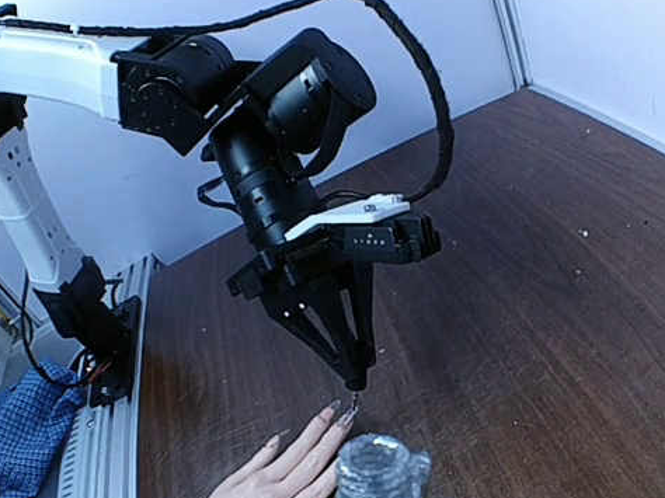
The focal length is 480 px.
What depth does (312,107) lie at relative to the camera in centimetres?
28.8

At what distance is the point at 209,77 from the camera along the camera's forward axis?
11.90 inches

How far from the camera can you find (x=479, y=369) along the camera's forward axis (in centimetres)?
37.6

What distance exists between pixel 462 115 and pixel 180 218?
49.8 centimetres

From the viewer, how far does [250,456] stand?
0.40 metres

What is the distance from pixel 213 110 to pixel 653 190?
454mm

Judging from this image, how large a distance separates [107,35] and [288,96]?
0.502 feet

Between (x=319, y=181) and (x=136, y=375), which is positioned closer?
(x=136, y=375)

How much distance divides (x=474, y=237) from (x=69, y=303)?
0.48m

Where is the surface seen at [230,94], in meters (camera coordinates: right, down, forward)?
(-0.069, -0.103, 0.303)

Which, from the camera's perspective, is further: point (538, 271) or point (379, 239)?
point (538, 271)

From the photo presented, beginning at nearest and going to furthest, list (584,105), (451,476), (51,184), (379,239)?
(379,239) → (451,476) → (584,105) → (51,184)

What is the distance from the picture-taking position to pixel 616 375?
0.31m

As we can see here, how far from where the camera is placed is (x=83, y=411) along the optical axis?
0.54 metres

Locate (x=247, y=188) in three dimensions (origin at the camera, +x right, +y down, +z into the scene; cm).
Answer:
(-5.9, -4.2, 32.4)

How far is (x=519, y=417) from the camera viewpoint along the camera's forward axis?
1.072 feet

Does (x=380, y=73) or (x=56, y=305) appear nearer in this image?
(x=56, y=305)

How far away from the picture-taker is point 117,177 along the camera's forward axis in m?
0.72

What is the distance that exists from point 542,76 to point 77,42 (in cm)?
71.5

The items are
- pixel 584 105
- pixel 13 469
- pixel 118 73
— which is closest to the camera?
pixel 118 73

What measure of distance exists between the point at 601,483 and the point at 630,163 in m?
0.39

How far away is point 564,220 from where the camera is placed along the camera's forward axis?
1.526ft

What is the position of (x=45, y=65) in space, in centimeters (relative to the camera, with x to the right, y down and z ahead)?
(-21.9, -13.9, 29.9)
